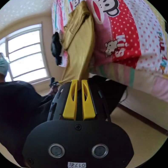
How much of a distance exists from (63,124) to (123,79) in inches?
10.66

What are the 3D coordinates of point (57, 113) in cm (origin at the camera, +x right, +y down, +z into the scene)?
(-3.0, 3.5, 6.0)

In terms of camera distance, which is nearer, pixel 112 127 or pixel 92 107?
pixel 112 127

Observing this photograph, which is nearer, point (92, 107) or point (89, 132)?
point (89, 132)

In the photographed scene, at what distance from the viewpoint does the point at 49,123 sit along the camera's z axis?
0.145ft

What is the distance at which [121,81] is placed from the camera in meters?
0.240

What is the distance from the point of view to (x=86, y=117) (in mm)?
60

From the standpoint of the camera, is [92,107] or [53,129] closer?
[53,129]

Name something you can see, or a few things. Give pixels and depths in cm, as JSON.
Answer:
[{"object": "dark garment", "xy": [56, 48], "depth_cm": 64.6}]

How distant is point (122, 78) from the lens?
229 millimetres

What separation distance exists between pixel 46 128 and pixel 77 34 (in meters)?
0.525

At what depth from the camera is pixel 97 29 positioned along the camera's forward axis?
229mm

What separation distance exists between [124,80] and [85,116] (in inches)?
9.74

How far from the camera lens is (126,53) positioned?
0.169m

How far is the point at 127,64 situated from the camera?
0.610 ft

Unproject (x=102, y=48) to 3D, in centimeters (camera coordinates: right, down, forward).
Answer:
(9.3, -17.2, 24.8)

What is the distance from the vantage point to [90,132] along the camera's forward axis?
0.043m

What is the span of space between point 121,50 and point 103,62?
10.4 cm
